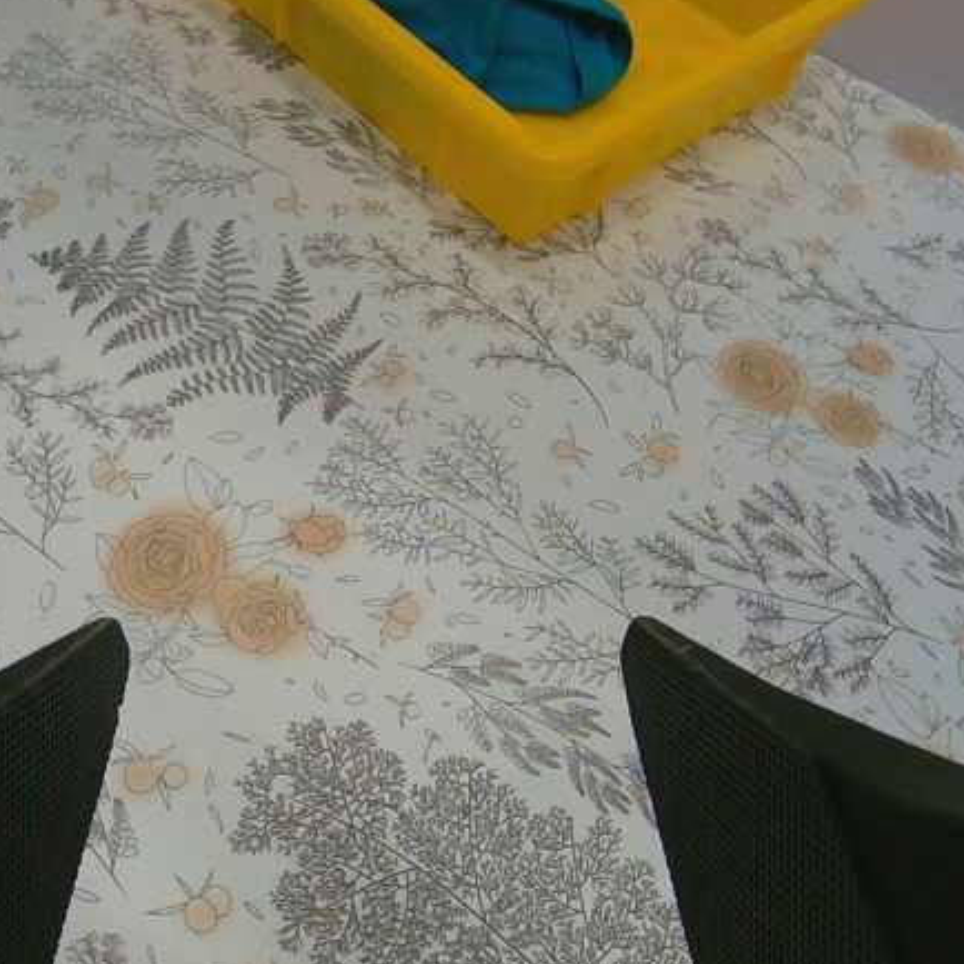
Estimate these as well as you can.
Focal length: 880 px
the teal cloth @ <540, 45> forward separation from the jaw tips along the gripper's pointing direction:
388 mm
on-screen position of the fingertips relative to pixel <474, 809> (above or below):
above
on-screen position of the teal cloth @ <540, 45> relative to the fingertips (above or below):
above
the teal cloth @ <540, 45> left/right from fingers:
81 mm to the right
